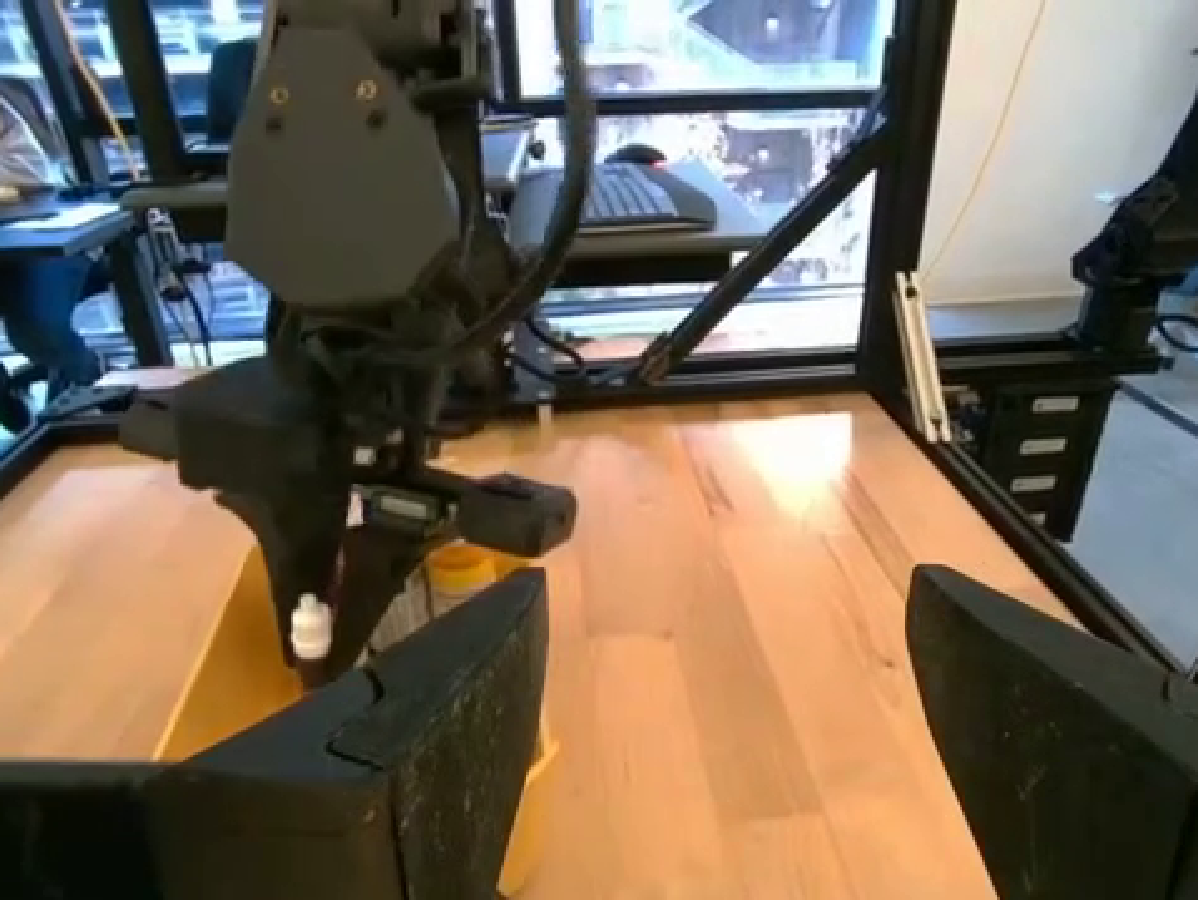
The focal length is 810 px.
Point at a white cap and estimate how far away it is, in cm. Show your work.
Position in the image: (309, 617)
Edges: (312, 595), (312, 660)
Span in the image = 660 - 595 = 65 px
Actual span: about 2.6 cm
Depth = focal length * actual span / span in the image = 810 * 2.6 / 65 = 32.4 cm
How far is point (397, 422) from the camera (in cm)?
28.2
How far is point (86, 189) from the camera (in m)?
2.080
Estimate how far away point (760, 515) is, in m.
0.583
